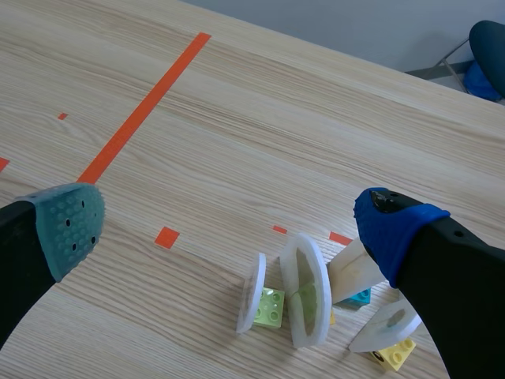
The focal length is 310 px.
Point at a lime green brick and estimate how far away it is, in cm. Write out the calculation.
Pixel: (271, 306)
Opposite edges: (266, 326), (274, 289)
Span in the image = √((274 - 266)² + (326 - 289)²) = 38 px
Real span ≈ 3.3 cm
Distance from the camera = focal length · real span / span in the image = 310 · 3.3 / 38 = 26.9 cm
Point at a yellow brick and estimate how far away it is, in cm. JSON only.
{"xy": [398, 353], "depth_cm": 27.3}
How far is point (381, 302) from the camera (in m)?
0.31
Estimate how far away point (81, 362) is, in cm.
26.2
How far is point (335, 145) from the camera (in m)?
0.41
